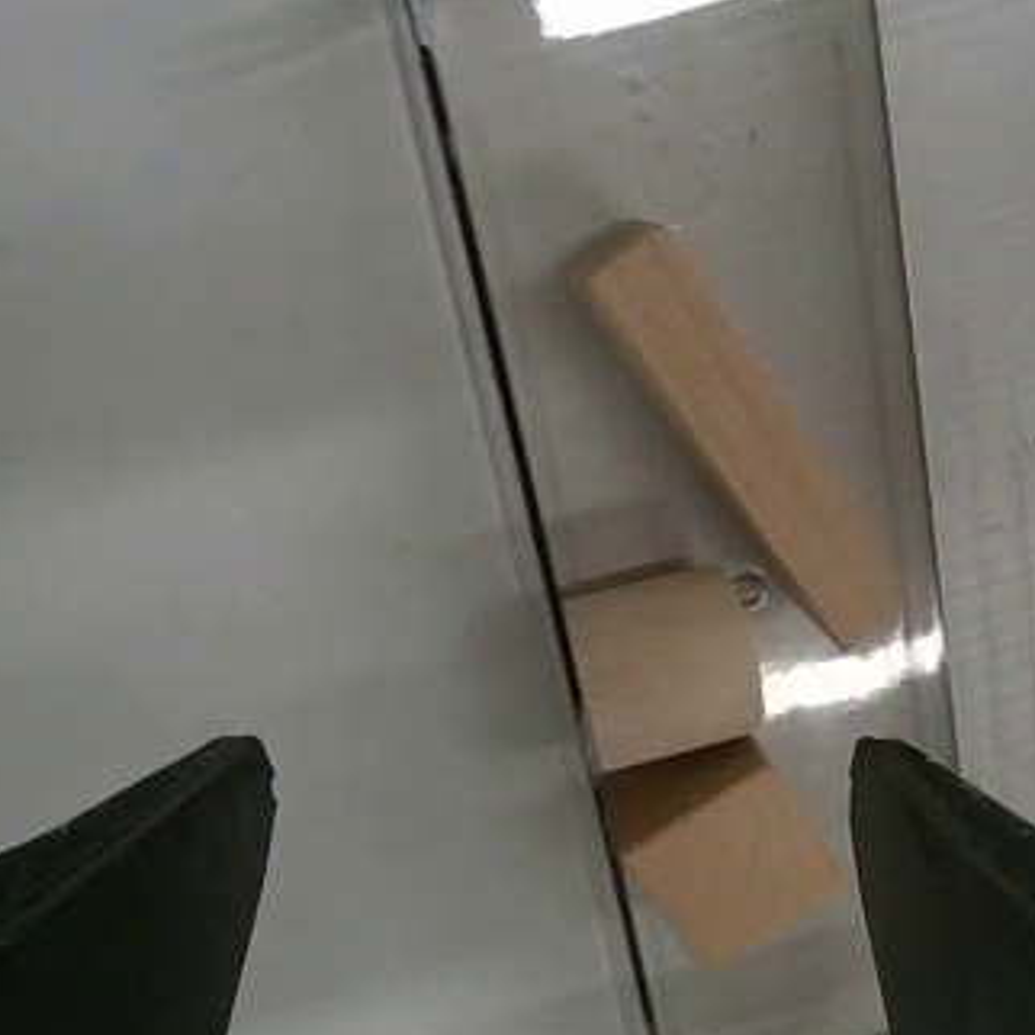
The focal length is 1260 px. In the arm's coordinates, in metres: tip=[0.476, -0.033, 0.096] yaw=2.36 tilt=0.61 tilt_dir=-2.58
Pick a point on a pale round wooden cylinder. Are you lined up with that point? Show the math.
Pale round wooden cylinder: at (666, 660)
Going straight down, the gripper lands at: (497, 596)
Gap right in the picture ≈ 0.025 m
Gap up in the picture ≈ -0.005 m
Picture right, in the arm's axes = (cos(yaw), sin(yaw)) = (cos(2.36), sin(2.36)) = (-0.710, 0.704)
Picture up, in the arm's axes = (-sin(yaw), cos(yaw)) = (-0.704, -0.710)
Move = gap right × picture right + gap up × picture up = 0.025 × (-0.710, 0.704) + (-0.005) × (-0.704, -0.710) = (-0.014, 0.021) m
Target = tip + move = (0.476, -0.033) + (-0.014, 0.021) = (0.462, -0.012) m
Length of the move = √((-0.014)² + 0.021²) = 0.025 m
Lined up (within 0.02 m)? 0.025 ≥ 0.02, so no
